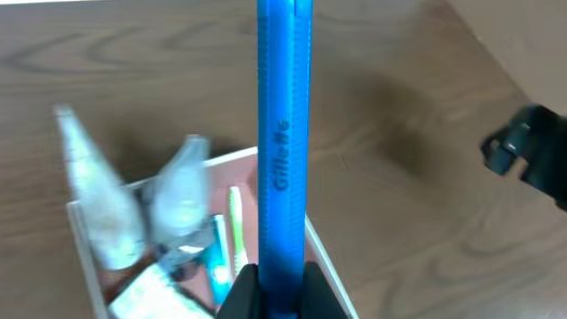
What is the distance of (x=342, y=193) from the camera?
480mm

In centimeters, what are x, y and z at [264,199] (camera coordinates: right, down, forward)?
(-0.4, 0.8, 7.5)

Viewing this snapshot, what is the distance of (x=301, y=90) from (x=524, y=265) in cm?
59.9

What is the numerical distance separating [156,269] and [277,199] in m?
0.301

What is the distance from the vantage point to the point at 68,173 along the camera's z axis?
1.232 ft

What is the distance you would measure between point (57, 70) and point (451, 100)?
0.641 meters

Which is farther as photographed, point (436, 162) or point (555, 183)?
point (436, 162)

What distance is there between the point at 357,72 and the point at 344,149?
17.0cm

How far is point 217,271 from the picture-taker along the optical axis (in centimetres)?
36.5

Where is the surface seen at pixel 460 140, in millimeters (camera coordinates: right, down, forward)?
(304, -33, 610)

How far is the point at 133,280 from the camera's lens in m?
0.321

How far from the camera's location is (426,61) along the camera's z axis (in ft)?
2.269

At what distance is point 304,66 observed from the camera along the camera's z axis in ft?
0.221

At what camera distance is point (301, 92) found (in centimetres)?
6.9

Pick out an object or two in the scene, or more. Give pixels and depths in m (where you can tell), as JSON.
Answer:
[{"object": "white packet", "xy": [156, 308], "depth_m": 0.315}, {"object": "container", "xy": [84, 260]}, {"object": "blue stick", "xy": [279, 126], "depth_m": 0.070}]

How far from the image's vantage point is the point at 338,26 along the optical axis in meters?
0.657

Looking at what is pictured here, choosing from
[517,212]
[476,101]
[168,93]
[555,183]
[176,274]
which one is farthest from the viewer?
[476,101]

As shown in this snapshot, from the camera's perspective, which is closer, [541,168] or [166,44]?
[541,168]
